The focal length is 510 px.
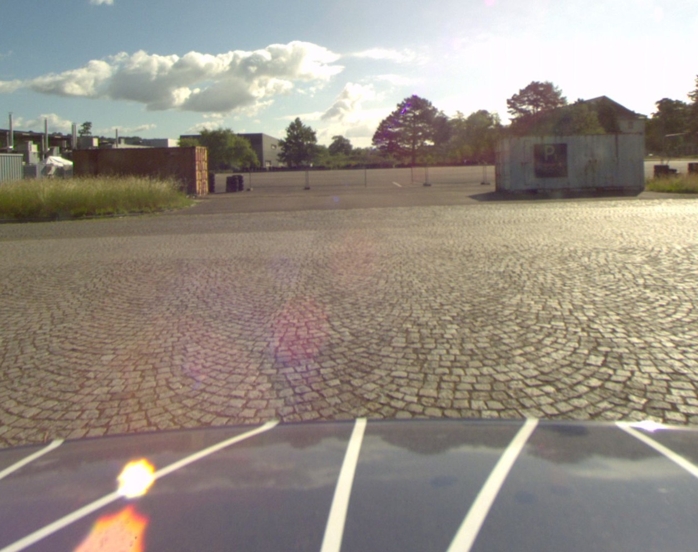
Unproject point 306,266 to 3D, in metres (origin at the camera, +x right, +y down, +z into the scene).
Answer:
(-0.68, -0.18, 8.49)

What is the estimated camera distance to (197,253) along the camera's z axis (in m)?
10.1

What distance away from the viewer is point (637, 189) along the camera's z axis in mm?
21895

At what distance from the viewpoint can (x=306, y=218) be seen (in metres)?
15.9

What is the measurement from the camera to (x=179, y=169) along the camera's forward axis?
24956 mm

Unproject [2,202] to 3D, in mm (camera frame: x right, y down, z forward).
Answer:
(-12246, -2623, 18136)

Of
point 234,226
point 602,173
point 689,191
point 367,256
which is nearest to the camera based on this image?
point 367,256

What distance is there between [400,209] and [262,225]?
5.69m

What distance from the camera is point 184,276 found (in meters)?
8.07

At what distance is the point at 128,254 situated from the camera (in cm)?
1011

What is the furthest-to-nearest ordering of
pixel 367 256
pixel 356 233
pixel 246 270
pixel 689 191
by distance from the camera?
pixel 689 191
pixel 356 233
pixel 367 256
pixel 246 270

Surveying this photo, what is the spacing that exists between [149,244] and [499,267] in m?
7.60

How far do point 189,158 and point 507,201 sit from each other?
50.4 feet

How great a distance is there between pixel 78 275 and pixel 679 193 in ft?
71.6

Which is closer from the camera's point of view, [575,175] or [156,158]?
[575,175]

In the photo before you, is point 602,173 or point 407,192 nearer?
point 602,173

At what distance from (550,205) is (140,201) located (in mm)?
15377

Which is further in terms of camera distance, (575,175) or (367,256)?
(575,175)

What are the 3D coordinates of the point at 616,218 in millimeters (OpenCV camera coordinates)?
(7029, -1494, 13089)

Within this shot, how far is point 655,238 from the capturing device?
9779 mm

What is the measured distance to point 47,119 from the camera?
235 feet

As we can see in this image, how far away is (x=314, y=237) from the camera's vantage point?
11.6 m

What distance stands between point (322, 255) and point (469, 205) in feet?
34.7
